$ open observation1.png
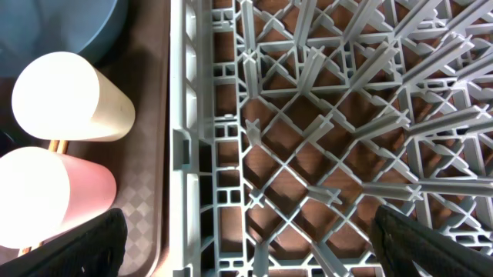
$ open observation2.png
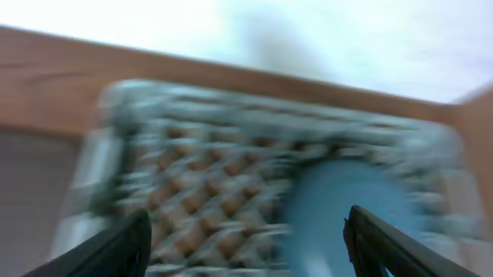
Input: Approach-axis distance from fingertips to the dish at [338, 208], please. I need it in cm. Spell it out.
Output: Seventeen centimetres
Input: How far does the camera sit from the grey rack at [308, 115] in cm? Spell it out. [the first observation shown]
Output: Twenty-seven centimetres
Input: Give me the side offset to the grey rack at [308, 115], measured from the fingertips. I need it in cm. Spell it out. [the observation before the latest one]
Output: Seven centimetres right
